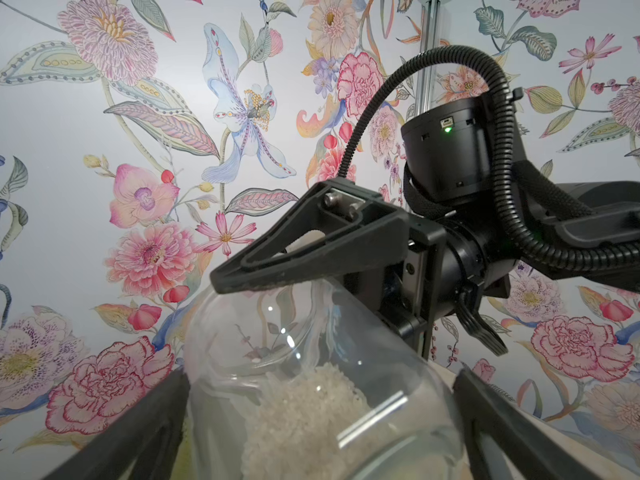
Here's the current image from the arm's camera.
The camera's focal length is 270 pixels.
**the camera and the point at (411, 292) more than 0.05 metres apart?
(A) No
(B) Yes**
B

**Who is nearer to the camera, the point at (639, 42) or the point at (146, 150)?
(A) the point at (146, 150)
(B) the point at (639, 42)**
A

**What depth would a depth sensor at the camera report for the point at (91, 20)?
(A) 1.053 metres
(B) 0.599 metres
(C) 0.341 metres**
C

